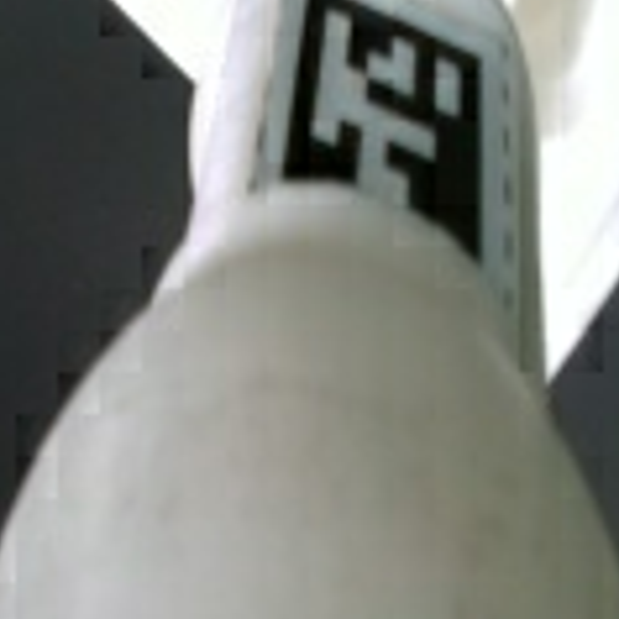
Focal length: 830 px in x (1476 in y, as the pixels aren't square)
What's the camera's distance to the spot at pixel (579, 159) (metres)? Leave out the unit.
0.203
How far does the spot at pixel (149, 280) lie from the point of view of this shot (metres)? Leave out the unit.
0.284
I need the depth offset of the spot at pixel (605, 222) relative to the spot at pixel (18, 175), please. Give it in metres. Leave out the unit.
-0.063
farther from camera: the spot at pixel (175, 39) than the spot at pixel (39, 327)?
Nope
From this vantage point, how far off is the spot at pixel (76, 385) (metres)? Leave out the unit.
0.298
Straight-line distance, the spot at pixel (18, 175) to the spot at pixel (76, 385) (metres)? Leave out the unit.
0.052
